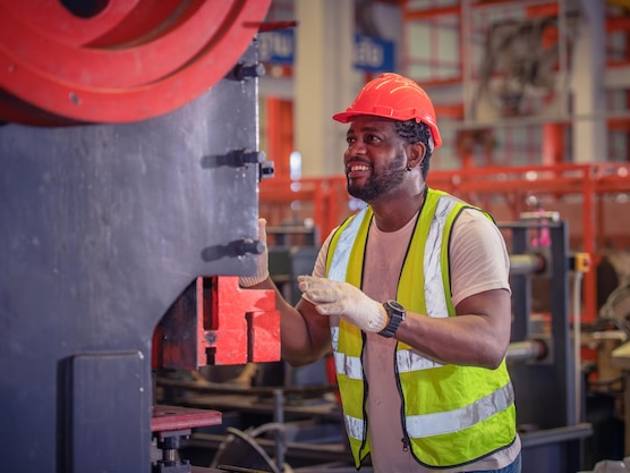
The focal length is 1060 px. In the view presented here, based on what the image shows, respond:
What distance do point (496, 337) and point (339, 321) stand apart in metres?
0.50

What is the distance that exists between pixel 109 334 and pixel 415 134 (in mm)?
1311

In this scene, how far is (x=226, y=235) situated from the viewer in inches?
68.9

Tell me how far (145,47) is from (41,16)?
0.16m

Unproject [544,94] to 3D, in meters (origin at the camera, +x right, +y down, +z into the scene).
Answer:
(3.40, -2.10, 15.66)

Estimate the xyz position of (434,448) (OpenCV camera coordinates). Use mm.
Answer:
(286, 507, 2531)

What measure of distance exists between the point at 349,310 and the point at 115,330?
0.74 metres

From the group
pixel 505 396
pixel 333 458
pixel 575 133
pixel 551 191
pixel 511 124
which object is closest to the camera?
pixel 505 396

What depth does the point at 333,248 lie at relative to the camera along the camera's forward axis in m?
2.91

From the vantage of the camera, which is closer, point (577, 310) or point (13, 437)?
point (13, 437)

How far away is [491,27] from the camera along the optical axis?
53.2ft

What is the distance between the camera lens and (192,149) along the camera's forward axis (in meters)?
1.72

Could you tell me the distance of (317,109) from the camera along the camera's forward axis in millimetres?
14164

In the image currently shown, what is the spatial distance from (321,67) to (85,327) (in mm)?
12721

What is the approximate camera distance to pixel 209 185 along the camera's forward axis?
1.73m

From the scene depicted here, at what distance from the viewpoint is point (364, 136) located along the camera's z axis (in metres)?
2.69

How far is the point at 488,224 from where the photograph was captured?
258 cm

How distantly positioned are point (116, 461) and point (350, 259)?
1290 mm

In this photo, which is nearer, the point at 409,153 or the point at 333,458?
the point at 409,153

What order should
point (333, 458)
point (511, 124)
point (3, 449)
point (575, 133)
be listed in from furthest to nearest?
point (575, 133) → point (511, 124) → point (333, 458) → point (3, 449)

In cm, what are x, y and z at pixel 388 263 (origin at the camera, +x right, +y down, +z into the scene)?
(19, 7, 272)

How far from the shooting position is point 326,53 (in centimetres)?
1415

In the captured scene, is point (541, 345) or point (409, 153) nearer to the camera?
point (409, 153)
